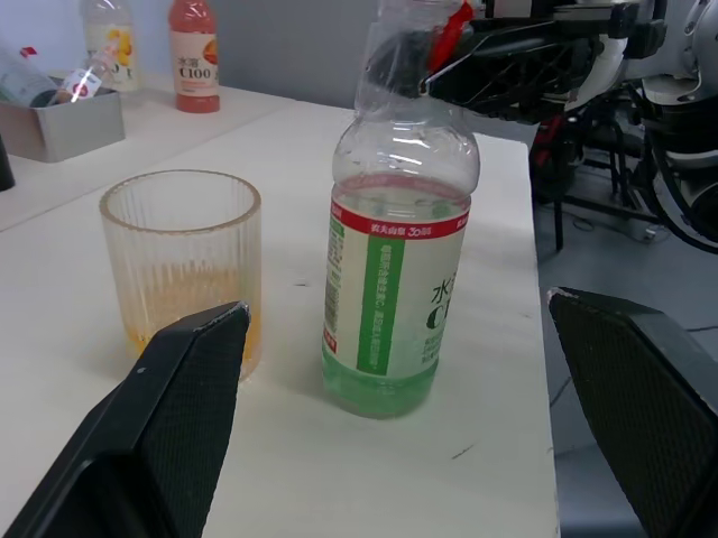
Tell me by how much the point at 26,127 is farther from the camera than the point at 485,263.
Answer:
Approx. 0.06 m
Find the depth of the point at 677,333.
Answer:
Approx. 0.07 m
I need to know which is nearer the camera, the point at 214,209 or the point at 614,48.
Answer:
The point at 614,48
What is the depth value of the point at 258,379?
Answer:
Approx. 0.23 m
